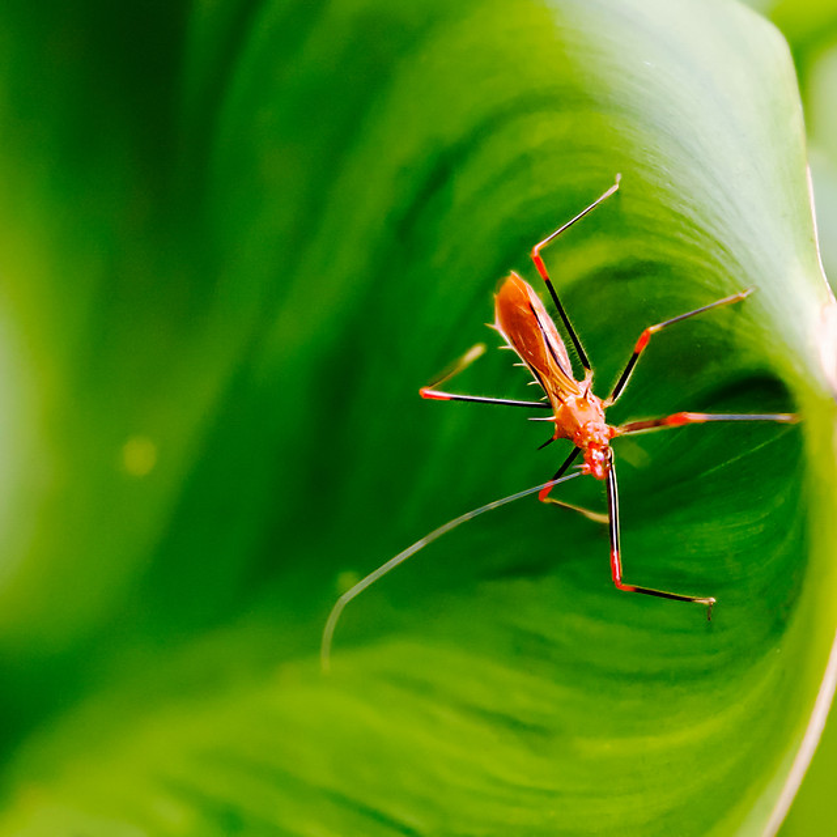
Give me the longest visible dimension of the insect at pixel (564, 407). In cm, please.
Answer: 3.6
How far into the scene is the insect at pixel (564, 407), counting from the camera (cm)?
Answer: 6.5
